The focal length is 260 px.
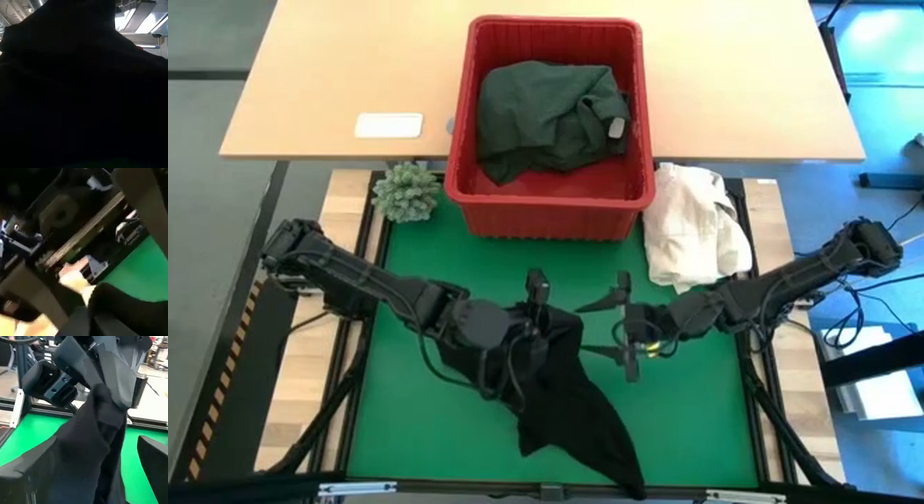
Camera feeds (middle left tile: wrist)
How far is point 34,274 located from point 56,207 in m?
0.048

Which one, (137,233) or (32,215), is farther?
(137,233)

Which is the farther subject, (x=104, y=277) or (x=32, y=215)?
(x=104, y=277)

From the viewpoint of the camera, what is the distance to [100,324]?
0.086 m

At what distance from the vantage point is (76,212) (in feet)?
0.572

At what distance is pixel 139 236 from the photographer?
0.578m

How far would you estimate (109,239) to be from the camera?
19.2cm

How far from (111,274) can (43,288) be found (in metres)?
0.448

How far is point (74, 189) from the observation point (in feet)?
0.574

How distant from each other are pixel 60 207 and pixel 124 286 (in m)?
0.413

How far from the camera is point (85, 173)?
0.585 feet

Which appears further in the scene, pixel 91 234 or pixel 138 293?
pixel 138 293

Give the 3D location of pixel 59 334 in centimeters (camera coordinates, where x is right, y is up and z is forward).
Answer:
(-0.7, -2.5, 7.5)

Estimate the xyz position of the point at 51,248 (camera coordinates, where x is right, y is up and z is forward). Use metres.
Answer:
(-0.023, 0.002, 0.180)

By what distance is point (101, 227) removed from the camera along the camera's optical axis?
0.177m

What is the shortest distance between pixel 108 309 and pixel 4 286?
99 mm

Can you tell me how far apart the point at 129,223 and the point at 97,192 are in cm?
46.0

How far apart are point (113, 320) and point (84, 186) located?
11.4 cm

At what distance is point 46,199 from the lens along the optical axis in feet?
0.581

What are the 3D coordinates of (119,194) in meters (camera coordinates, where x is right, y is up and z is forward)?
(0.022, 0.037, 0.170)
